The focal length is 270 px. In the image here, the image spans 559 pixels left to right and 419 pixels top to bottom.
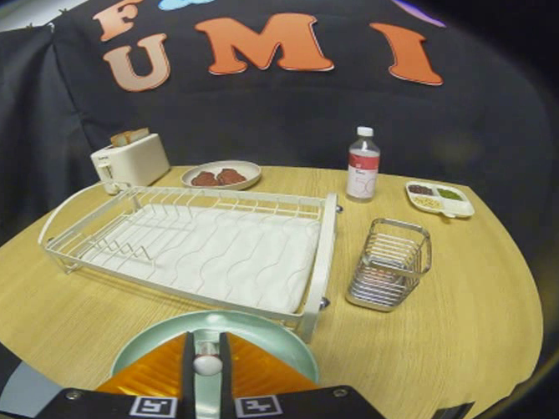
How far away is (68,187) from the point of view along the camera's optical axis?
34.78 inches

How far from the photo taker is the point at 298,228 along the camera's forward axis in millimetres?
466

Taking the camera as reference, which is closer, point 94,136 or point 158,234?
point 158,234

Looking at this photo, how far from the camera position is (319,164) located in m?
0.768

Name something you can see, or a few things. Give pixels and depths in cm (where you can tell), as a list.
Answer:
- white spoon (207, 364)
- plate (158, 331): 24.3 cm
- white dish rack (191, 245): 43.5 cm
- bottle (363, 164): 51.0 cm
- toaster (131, 161): 59.6 cm
- small divided tray (439, 199)

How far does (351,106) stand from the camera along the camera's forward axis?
658 mm

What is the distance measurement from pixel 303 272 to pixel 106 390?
1.057 feet

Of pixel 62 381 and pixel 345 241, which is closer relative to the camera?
pixel 62 381

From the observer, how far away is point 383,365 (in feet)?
0.798

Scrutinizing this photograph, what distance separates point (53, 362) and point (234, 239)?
363 mm

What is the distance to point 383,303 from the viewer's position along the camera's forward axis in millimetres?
304

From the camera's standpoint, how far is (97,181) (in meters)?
0.972

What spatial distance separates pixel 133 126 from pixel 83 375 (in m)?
0.890

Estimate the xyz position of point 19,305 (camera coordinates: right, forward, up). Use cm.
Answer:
(-46.1, 29.8, -19.1)

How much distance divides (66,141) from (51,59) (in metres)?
0.427

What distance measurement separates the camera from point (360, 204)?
55.4 cm

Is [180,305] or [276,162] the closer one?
[180,305]

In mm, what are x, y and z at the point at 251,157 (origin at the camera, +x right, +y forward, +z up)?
(-78, 809, 180)
